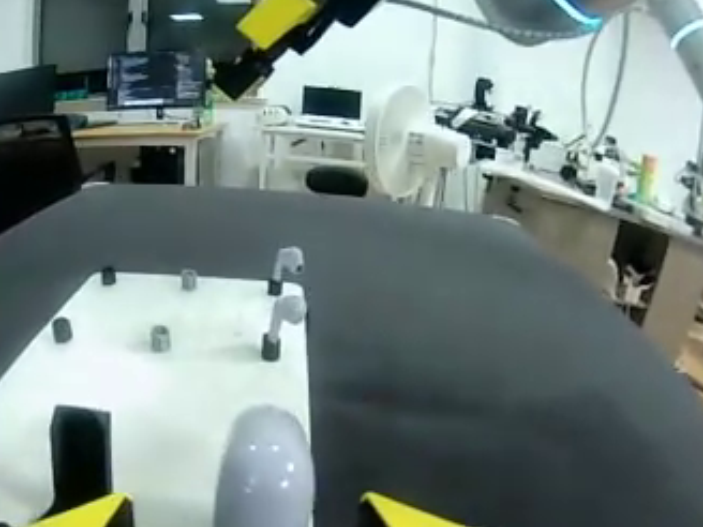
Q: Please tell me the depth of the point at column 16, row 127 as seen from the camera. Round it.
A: About 139 centimeters.
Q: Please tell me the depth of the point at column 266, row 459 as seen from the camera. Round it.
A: About 9 centimeters.
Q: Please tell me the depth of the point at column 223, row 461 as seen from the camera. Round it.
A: About 9 centimeters.
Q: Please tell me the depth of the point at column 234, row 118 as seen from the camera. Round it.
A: About 252 centimeters.
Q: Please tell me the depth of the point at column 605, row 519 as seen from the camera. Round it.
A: About 16 centimeters.
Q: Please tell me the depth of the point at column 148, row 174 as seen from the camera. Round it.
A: About 213 centimeters.
